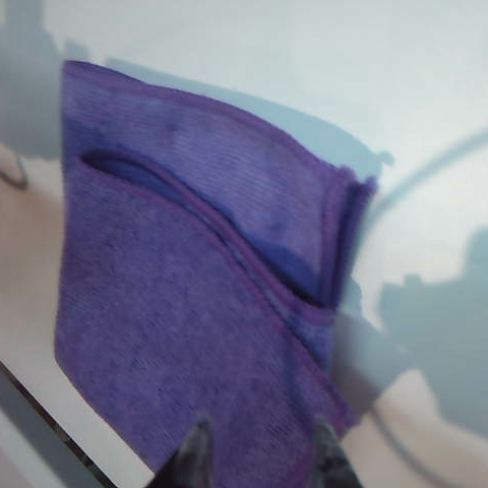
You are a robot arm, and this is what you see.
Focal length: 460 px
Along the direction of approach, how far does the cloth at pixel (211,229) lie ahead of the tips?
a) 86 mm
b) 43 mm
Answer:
a)
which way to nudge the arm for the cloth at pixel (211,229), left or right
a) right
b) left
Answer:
b)
